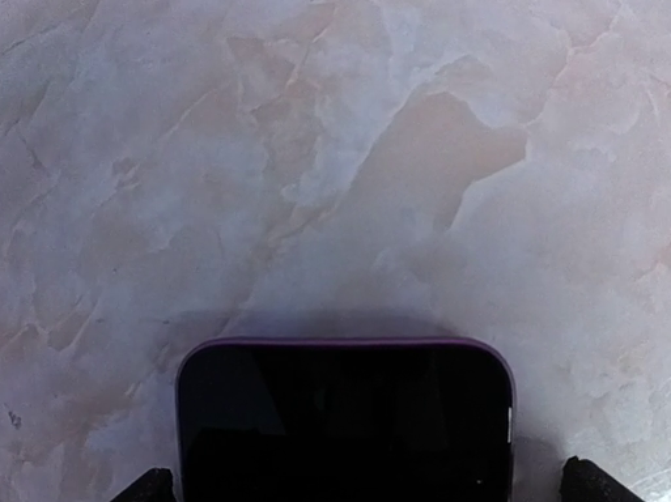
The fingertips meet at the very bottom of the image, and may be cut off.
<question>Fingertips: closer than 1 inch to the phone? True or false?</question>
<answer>true</answer>
